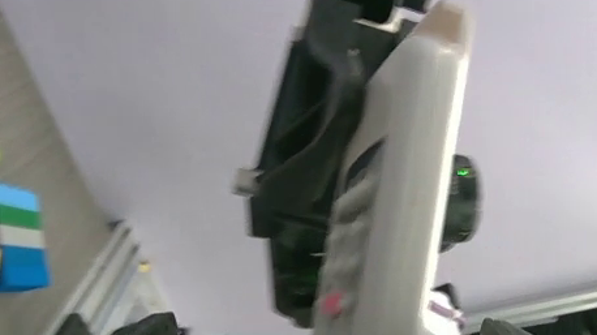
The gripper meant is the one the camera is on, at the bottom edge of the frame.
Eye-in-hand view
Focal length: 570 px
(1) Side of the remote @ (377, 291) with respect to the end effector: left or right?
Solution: Right for the remote @ (377, 291).
